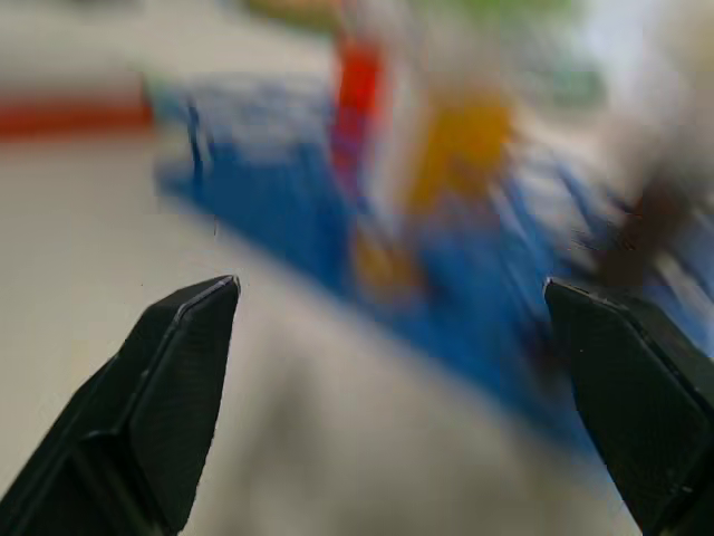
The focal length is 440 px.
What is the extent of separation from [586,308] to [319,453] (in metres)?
0.08

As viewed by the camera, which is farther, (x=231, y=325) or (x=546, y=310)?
(x=546, y=310)

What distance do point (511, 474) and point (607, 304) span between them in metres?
0.07

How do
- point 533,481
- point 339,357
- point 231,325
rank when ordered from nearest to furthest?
point 231,325 → point 533,481 → point 339,357

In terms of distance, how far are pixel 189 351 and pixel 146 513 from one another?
24mm

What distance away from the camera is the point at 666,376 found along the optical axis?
0.06 m

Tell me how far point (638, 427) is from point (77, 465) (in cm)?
8.1

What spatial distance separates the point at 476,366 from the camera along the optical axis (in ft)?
0.48

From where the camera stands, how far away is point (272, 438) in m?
0.12

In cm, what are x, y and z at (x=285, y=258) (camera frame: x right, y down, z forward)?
(-2.7, -0.3, 17.9)

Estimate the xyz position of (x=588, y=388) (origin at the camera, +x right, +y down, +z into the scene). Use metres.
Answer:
(0.045, 0.023, 0.084)

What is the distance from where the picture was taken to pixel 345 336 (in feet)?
0.53

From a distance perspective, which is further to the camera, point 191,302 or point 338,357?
point 338,357

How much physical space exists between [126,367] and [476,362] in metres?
0.12

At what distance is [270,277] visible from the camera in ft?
0.59

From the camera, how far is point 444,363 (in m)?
0.15

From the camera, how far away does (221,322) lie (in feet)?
0.30

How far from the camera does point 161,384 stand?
0.06 meters

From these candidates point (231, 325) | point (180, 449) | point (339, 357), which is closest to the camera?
point (180, 449)

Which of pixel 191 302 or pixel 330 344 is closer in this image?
pixel 191 302

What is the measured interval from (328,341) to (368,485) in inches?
2.06

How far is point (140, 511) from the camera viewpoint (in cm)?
6.2

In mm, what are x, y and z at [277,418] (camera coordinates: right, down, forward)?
(-22, 44, 129)
